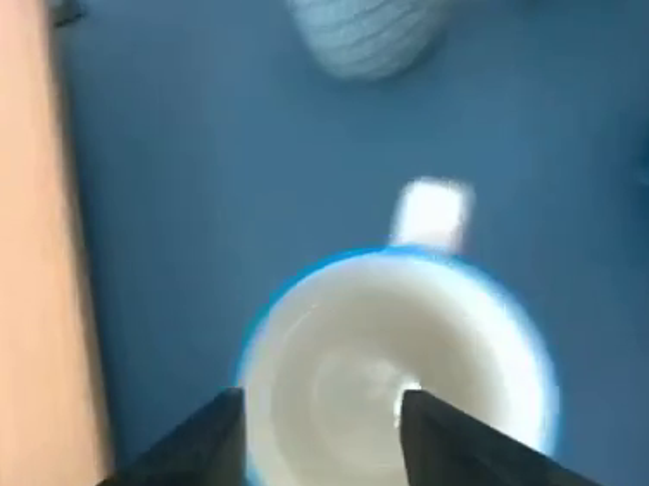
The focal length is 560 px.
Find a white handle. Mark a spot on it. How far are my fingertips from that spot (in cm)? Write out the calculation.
Where the fingertips would meet: pixel (325, 413), depth: about 11.0 cm
White handle: pixel (435, 199), depth: about 25.4 cm
Ahead = object depth - fingertip depth = 25.4 - 11.0 = 14.4 cm
Right of the fingertips: about 6.4 cm
Down from the fingertips: about -7.2 cm
Total distance = sqrt(ahead^2 + right^2 + down^2) = sqrt(14.4^2 + 6.4^2 + (-7.2)^2) = 17.3 cm
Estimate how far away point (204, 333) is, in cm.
25.7
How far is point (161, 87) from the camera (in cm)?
27.8
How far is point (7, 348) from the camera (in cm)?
22.4
